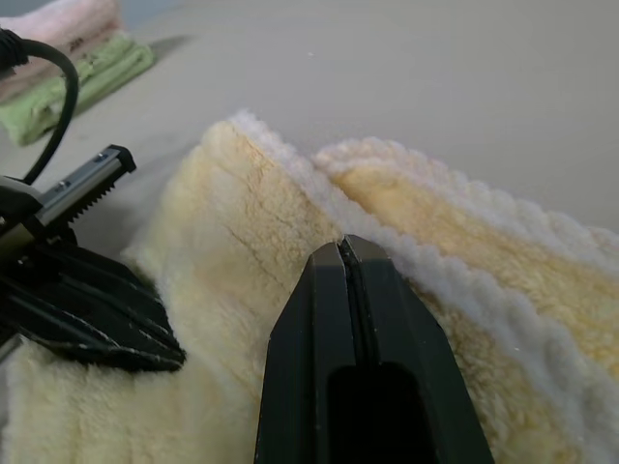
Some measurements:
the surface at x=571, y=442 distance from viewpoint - 6.1 cm
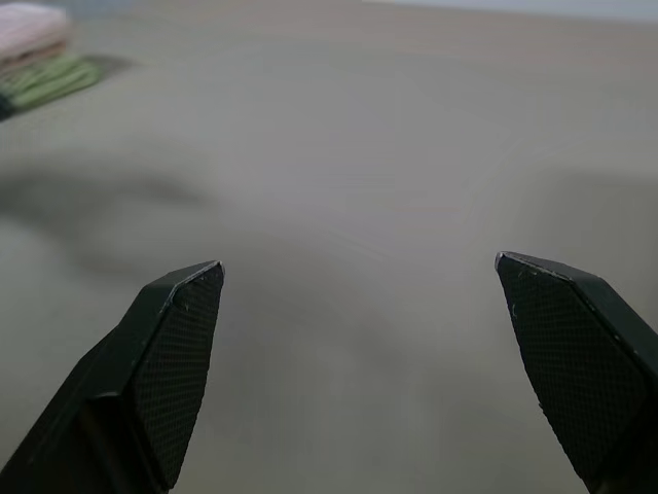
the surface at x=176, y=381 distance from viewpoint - 7.1 cm
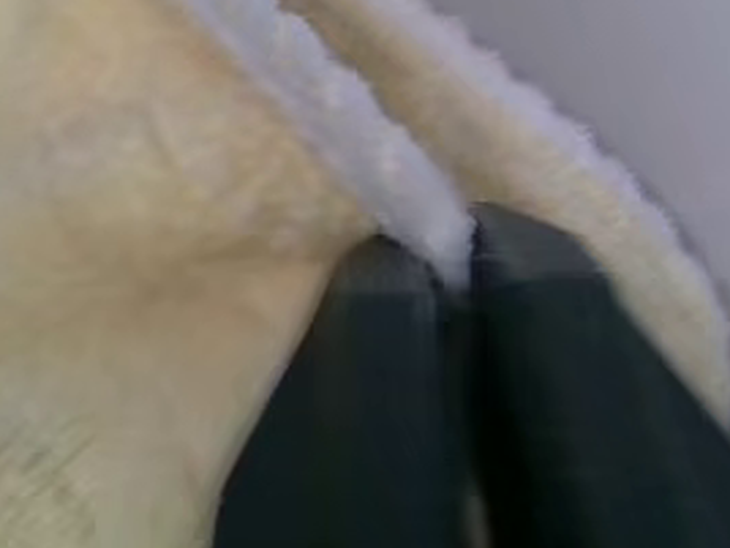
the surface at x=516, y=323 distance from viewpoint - 7.4 cm
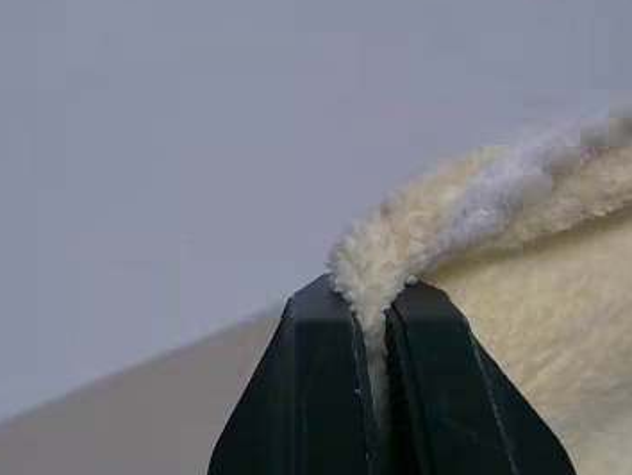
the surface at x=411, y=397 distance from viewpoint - 6.9 cm
